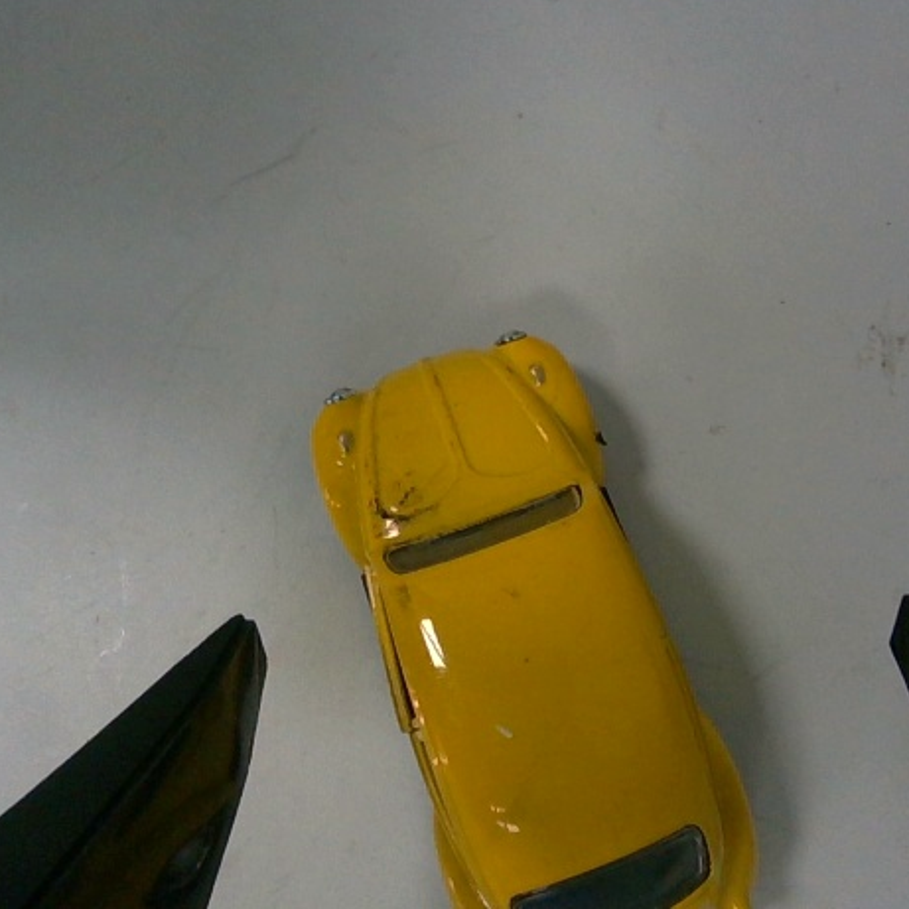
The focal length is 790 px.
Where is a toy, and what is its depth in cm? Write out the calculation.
Position in the image: (584, 785)
Endpoints: (390, 695), (657, 611)
Apparent size = √((657 − 390)² + (695 − 611)²) = 280 px
Actual size ≈ 3.8 cm
Depth = focal length × actual size ÷ apparent size = 790 × 3.8 ÷ 280 = 10.7 cm
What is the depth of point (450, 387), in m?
0.12
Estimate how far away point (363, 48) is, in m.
0.17
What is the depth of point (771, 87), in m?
0.17
